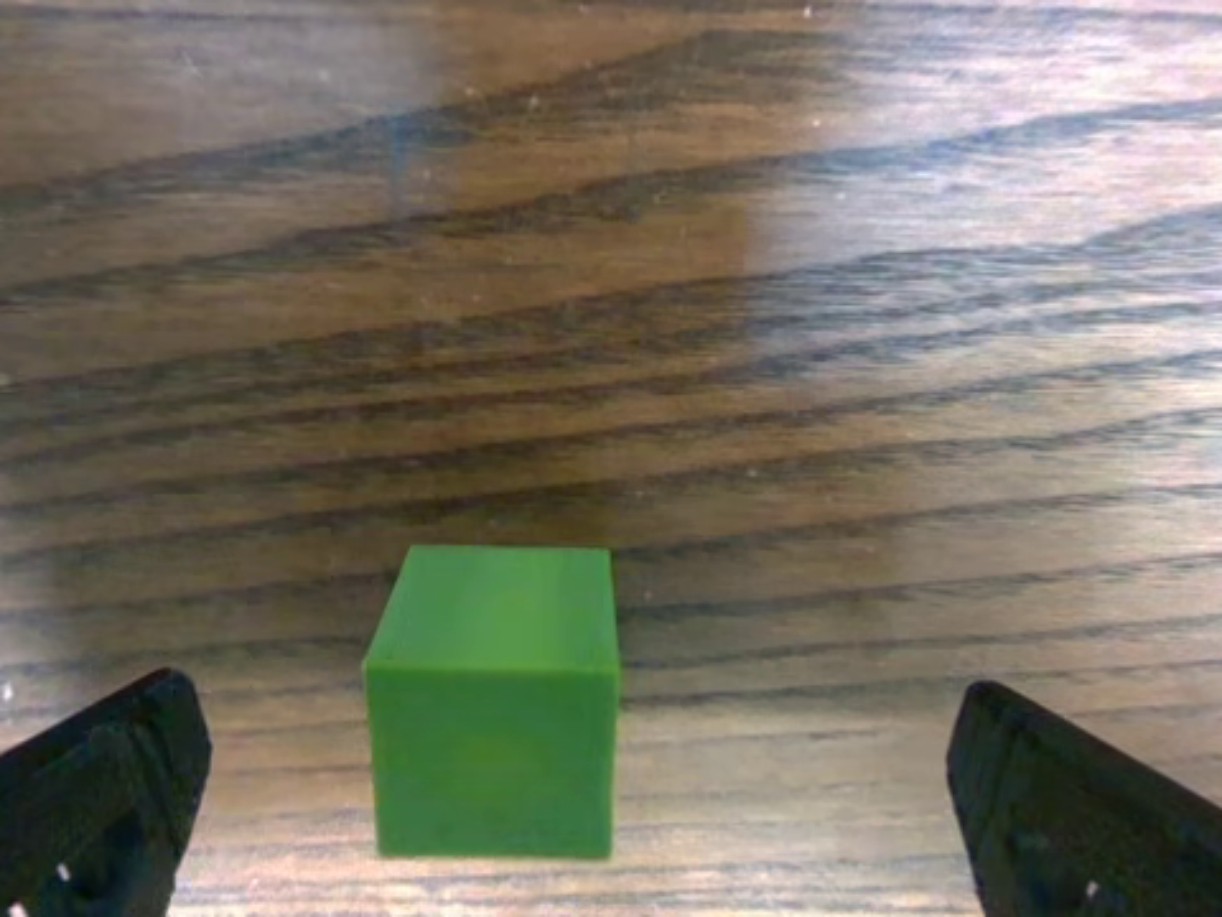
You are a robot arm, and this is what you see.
A gripper closing on the green cube at [495, 701] needs an opening of about 2.5 centimetres.
The distance between the lens and the green cube at [495, 701] is 8.4 centimetres.
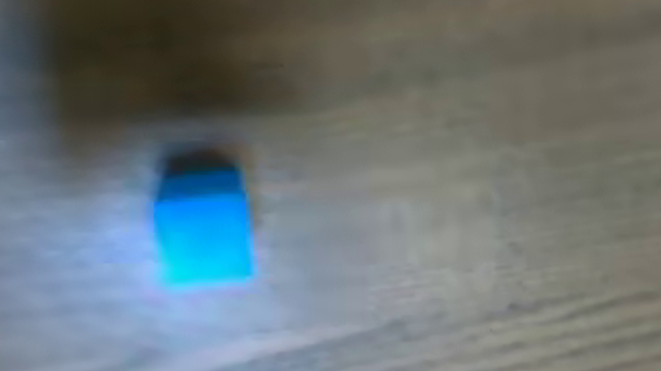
A gripper closing on the blue cube at [202, 227] needs an opening of about 2.6 centimetres.
The distance between the lens and the blue cube at [202, 227] is 17.0 centimetres.
